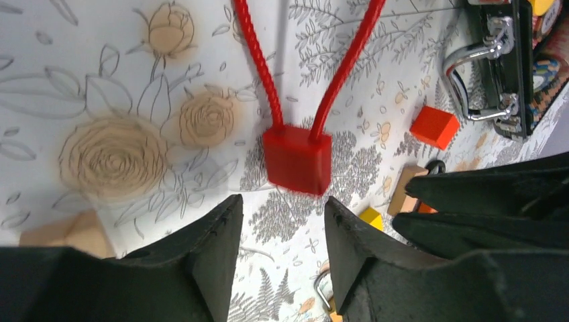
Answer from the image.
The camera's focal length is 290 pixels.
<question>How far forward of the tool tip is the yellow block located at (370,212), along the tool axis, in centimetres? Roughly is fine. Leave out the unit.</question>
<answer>5</answer>
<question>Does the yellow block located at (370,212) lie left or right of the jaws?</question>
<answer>right</answer>
